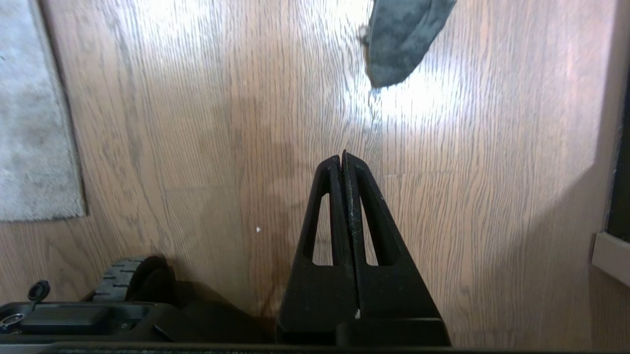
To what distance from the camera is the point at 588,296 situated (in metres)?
0.56

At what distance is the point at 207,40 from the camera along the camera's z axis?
1.652ft

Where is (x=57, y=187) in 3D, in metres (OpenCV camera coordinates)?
(-0.444, 0.026, 0.543)

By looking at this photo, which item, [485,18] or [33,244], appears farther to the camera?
[33,244]

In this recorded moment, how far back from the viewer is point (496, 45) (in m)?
0.49

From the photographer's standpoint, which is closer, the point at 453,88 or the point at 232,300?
the point at 453,88

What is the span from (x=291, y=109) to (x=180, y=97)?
183 millimetres

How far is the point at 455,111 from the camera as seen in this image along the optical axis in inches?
20.16

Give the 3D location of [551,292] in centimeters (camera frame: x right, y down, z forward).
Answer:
(42.7, 21.8, 56.1)

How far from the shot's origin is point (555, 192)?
0.53 metres

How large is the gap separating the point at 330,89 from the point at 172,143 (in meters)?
0.28

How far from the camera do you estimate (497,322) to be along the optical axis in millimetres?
577

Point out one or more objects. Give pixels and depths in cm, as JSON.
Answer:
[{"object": "cloth", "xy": [401, 39], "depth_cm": 44.9}]

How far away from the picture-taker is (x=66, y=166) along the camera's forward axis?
54.0 cm

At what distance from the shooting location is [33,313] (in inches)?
14.98

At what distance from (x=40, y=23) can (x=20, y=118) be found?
15.7 centimetres

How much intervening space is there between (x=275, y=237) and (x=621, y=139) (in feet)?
1.94
